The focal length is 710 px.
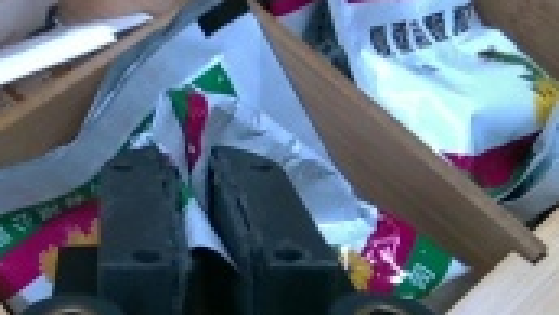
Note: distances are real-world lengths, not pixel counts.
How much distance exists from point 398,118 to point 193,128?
4.0 cm

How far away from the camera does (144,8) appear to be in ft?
0.53

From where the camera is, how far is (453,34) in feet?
0.57

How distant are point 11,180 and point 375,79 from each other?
7.0cm

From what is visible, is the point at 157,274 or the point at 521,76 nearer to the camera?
the point at 157,274

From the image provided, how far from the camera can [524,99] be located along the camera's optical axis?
0.499 ft

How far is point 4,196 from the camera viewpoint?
111mm

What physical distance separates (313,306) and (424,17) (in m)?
0.10

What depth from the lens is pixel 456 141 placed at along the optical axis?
0.14 metres

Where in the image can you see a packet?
(323, 180)

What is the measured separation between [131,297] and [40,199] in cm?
4.9

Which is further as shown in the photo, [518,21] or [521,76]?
[518,21]

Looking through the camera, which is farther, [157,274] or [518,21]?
[518,21]

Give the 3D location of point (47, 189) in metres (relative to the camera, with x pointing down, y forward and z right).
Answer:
(0.005, 0.114, -0.039)

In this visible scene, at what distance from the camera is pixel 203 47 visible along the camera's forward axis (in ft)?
0.42

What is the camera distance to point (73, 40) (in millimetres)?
150

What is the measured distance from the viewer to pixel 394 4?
0.15m

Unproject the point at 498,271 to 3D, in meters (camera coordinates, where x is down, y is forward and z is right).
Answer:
(0.017, 0.114, 0.032)
